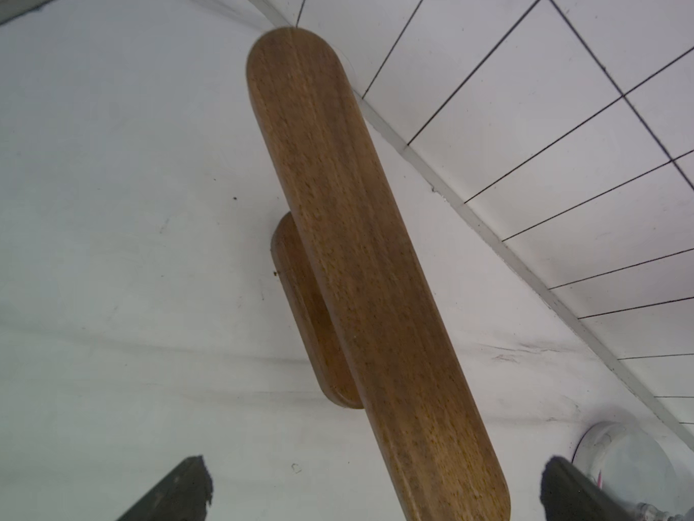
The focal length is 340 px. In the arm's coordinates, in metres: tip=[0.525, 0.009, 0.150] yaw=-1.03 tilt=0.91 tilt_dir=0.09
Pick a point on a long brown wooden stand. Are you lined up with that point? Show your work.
Long brown wooden stand: at (352, 237)
Where the gripper would land, going straight down: (261, 435)
Offset right in the image ≈ 0.013 m
Offset up in the image ≈ 0.086 m
Image right, in the arm's axes = (cos(yaw), sin(yaw)) = (cos(-1.03), sin(-1.03)) = (0.515, -0.857)
Image up, in the arm's axes = (-sin(yaw), cos(yaw)) = (0.857, 0.515)
Move = offset right × image right + offset up × image up = 0.013 × (0.515, -0.857) + 0.086 × (0.857, 0.515) = (0.080, 0.033) m
Goal = tip + move = (0.525, 0.009) + (0.080, 0.033) = (0.605, 0.042) m
Distance to move = √(0.080² + 0.033²) = 0.087 m
Lined up (within 0.02 m)? 0.087 ≥ 0.02, so no
